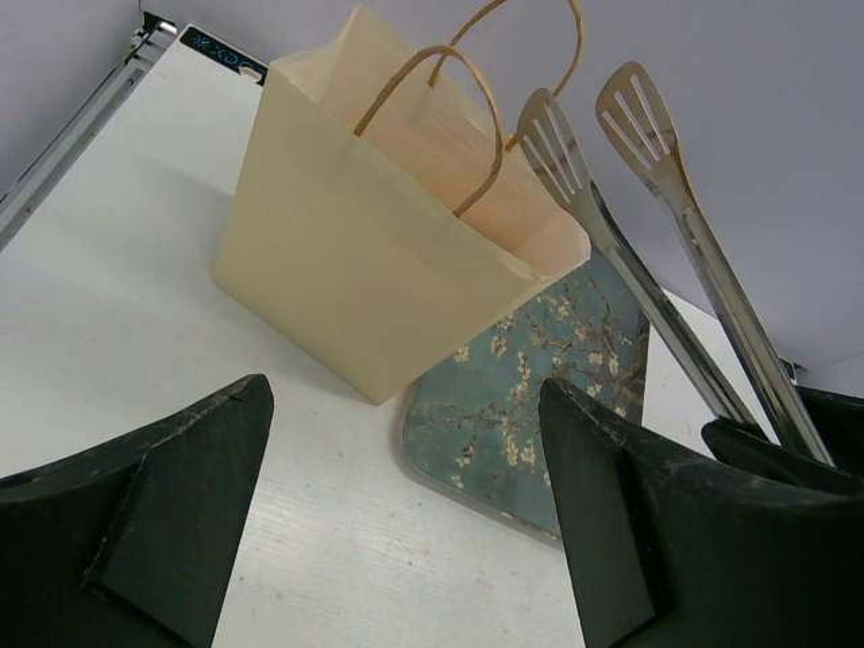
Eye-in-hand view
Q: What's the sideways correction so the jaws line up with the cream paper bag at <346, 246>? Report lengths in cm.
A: left: 5.0
